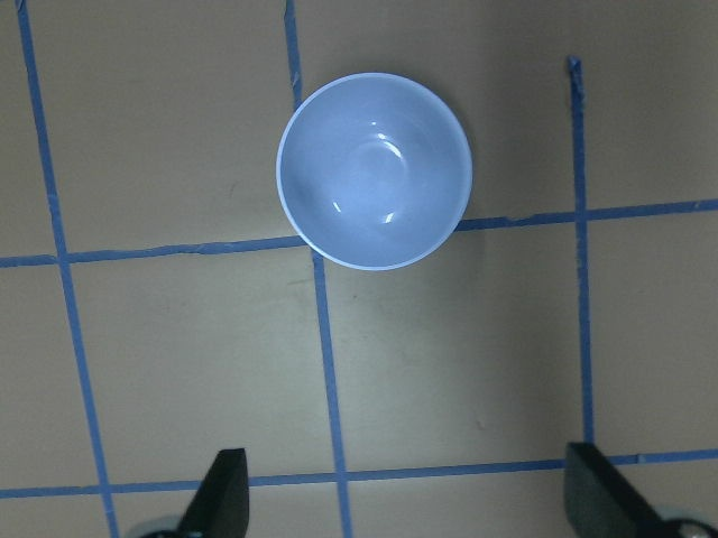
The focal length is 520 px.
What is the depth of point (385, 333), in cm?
48.6
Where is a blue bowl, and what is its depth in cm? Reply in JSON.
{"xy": [375, 154], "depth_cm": 45.2}
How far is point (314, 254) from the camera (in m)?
0.477
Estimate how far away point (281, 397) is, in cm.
49.9
